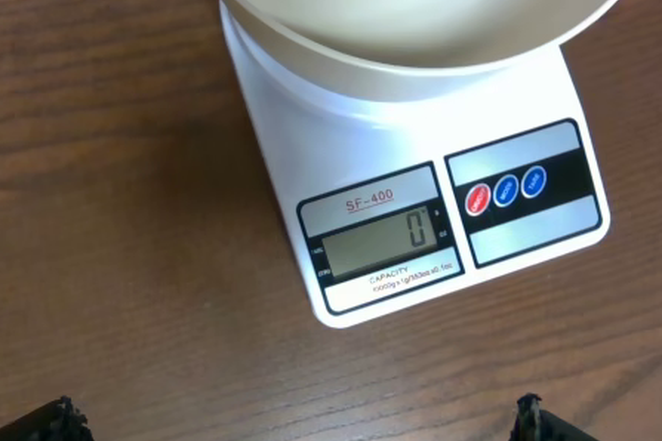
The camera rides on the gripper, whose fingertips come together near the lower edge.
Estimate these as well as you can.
1. Which way, and how far, should the hand shift sideways to be centered on the white scale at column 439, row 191?
(A) 6.4 centimeters to the right (B) 6.4 centimeters to the left
A
2. In this picture, the display is left of the gripper or right?
(A) right (B) left
A
3. In the gripper's own coordinates, how far up or down is the white scale from its approach axis?
0.5 centimeters up
